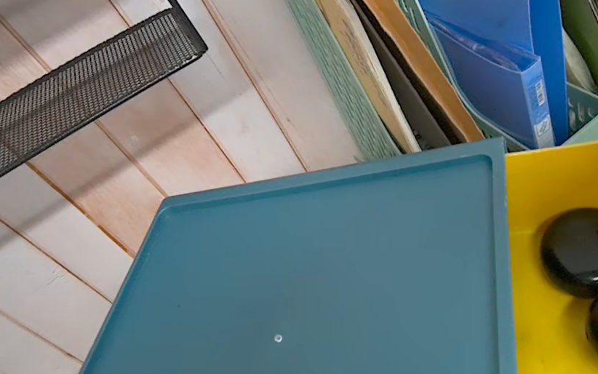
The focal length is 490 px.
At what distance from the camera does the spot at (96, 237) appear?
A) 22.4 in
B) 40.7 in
A
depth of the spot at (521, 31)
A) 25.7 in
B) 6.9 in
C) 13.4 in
C
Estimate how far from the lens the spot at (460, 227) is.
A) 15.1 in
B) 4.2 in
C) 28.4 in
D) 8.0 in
D
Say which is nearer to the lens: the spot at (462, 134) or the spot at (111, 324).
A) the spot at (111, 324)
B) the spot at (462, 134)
A
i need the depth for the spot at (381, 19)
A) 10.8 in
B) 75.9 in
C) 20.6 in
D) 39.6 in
A
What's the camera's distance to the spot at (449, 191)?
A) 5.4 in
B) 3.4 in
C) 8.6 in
C
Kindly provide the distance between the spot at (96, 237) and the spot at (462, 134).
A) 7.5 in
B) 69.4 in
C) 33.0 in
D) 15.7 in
D
